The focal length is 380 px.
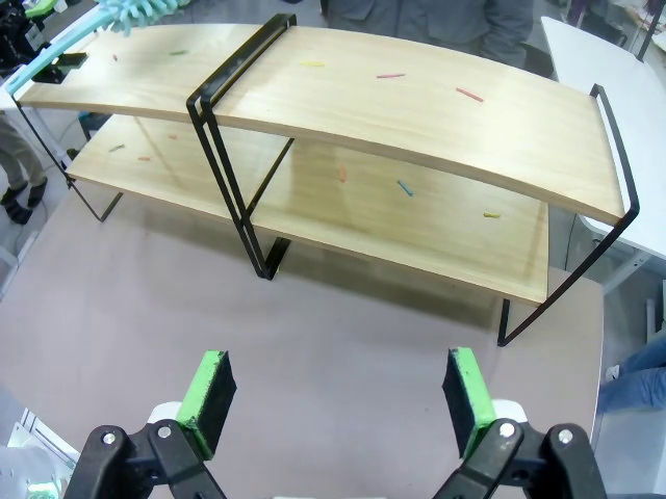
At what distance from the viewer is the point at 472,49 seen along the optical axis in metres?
0.710

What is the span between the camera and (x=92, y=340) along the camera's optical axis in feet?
1.872

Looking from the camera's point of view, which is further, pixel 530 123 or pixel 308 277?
pixel 308 277

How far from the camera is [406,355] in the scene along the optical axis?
55.1 cm

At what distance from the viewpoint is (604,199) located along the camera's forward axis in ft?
0.896

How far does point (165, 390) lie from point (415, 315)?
0.416 m

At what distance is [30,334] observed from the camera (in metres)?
0.574

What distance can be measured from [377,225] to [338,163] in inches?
4.78

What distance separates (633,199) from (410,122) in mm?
216

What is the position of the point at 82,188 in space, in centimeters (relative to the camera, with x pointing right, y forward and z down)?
(-60.2, 75.3, -16.4)

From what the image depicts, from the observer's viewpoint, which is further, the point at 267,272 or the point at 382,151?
the point at 267,272

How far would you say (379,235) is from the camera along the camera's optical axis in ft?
1.534

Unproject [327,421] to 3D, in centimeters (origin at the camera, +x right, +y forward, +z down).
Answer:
(-0.9, 50.6, 23.7)

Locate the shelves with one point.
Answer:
(437, 115)

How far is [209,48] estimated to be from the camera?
0.405 m

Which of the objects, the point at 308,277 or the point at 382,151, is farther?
the point at 308,277

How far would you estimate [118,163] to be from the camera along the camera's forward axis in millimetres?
562
